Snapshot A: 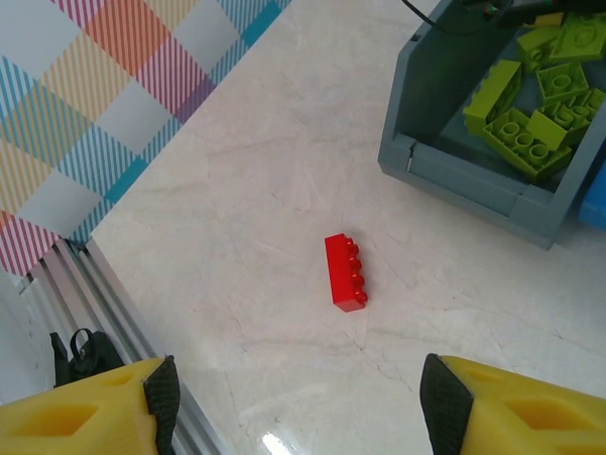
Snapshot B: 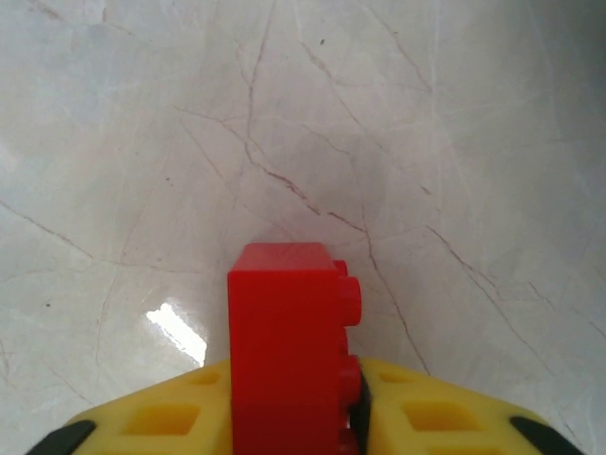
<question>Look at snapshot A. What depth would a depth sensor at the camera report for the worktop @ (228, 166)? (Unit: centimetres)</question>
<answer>51</answer>
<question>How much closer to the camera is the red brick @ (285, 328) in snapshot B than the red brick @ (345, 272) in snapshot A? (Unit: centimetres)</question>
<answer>28</answer>
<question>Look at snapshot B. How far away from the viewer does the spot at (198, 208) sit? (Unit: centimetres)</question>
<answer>10</answer>
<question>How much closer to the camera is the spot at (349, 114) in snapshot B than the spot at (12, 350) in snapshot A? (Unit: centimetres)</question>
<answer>16</answer>
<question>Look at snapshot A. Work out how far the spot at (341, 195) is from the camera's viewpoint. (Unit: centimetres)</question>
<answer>42</answer>
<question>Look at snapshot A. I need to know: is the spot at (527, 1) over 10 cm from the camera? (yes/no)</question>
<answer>yes</answer>
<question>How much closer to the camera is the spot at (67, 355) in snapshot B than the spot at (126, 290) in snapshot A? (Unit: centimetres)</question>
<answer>39</answer>
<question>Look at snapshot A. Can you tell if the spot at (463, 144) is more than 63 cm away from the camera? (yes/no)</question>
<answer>no</answer>
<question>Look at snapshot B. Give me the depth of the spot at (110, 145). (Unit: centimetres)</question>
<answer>10</answer>
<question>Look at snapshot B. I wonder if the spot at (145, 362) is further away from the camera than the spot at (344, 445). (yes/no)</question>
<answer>yes</answer>
